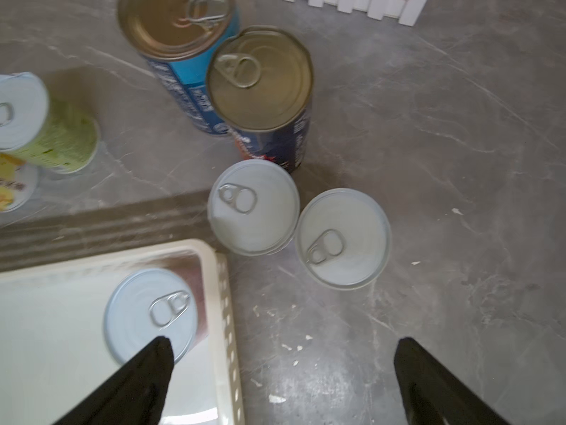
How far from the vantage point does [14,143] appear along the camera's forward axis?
214 mm

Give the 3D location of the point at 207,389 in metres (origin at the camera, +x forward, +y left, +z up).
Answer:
(0.232, 0.075, -0.162)

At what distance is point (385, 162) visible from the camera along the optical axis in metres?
0.265

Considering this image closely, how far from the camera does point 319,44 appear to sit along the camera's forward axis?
28.9 centimetres

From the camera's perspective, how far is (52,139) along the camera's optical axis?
0.228 metres

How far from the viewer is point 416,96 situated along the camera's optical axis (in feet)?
0.903

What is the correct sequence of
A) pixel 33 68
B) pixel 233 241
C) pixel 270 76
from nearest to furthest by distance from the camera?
1. pixel 270 76
2. pixel 233 241
3. pixel 33 68

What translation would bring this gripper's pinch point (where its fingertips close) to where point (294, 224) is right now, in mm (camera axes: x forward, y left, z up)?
(100, -10, 42)

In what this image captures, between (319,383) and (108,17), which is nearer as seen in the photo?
(319,383)

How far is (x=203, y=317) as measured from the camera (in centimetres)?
18.8

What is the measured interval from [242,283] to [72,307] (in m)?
0.181

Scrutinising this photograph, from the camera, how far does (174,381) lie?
234 millimetres

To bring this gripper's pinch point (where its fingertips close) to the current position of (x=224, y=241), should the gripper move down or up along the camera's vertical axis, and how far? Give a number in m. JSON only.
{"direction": "up", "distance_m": 0.029}

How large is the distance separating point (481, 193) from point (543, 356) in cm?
15.5

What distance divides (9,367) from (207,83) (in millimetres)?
333

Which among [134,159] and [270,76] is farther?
[134,159]

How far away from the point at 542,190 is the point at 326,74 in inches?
10.22

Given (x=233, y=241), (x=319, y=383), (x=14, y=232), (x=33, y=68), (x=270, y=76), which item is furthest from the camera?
(x=33, y=68)

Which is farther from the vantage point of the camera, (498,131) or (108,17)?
(108,17)

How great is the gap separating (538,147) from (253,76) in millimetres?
314

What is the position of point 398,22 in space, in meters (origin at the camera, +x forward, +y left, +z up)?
(0.290, -0.138, 0.212)

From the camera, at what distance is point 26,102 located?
0.716ft

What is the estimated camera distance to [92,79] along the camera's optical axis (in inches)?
11.40

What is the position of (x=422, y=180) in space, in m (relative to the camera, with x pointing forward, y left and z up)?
(0.261, -0.150, 0.032)

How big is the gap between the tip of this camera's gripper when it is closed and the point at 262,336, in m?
0.161

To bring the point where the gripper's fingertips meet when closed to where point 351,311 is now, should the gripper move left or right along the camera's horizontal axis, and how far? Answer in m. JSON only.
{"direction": "right", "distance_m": 0.070}

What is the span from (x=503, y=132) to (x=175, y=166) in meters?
0.366
